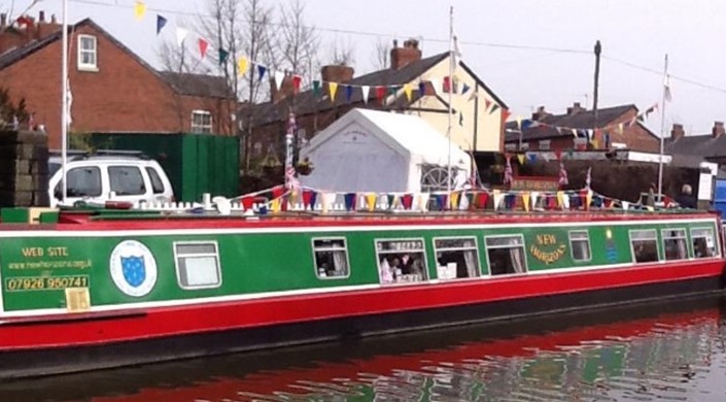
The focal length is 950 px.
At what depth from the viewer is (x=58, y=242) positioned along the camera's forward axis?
10.2 m

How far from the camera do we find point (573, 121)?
53.1 meters

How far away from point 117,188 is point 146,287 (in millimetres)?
2975

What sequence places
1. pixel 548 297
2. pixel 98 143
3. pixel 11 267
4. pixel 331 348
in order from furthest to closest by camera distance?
pixel 98 143, pixel 548 297, pixel 331 348, pixel 11 267

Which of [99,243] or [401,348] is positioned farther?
[401,348]

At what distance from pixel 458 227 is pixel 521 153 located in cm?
1447

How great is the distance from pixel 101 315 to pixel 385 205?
5817 millimetres

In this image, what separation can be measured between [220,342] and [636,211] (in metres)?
10.6

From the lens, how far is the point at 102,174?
13125mm

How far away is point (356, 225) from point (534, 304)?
416 centimetres

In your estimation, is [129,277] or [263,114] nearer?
[129,277]

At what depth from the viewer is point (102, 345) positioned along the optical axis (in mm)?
10188

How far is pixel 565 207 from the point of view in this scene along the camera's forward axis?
58.0ft

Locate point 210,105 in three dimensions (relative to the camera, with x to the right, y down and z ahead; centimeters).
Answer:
(-525, -328, 3256)

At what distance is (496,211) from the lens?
625 inches

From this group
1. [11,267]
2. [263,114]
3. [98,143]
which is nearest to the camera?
[11,267]

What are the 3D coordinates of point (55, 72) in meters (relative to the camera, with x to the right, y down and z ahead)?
(-9.66, -4.02, 29.69)

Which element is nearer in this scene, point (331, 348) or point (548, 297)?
point (331, 348)

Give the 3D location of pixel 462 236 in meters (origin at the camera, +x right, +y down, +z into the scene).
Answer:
(1.55, 0.55, 14.66)

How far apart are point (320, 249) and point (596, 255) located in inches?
257

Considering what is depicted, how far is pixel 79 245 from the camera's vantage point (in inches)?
407

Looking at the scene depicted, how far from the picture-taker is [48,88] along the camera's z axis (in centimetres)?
2950

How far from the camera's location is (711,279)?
2003 cm
